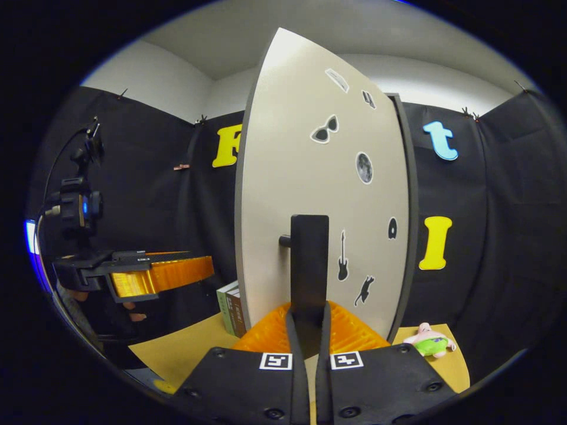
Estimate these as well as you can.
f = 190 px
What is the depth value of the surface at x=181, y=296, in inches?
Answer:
Around 24.2 inches.
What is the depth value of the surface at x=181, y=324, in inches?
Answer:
Around 22.6 inches.
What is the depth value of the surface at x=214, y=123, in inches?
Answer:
Around 27.6 inches.
